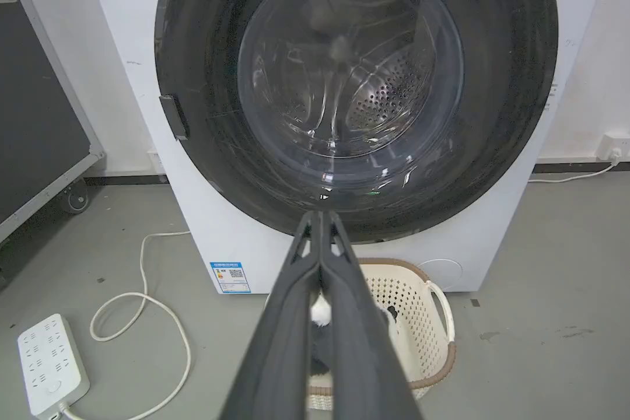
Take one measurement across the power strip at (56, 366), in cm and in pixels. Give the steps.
Real size ≈ 11.3 cm
Edges: (23, 378), (79, 358)
Size in the image = sqrt((79 - 23)^2 + (378 - 358)^2) = 59 px
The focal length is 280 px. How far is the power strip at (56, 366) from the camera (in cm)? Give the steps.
Depth = focal length * real size / size in the image = 280 * 11.3 / 59 = 53.6 cm
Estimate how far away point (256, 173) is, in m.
0.436
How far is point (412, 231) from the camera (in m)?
0.464
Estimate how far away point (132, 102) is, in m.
0.951
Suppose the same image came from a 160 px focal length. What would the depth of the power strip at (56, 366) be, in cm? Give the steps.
Depth = focal length * real size / size in the image = 160 * 11.3 / 59 = 30.6 cm
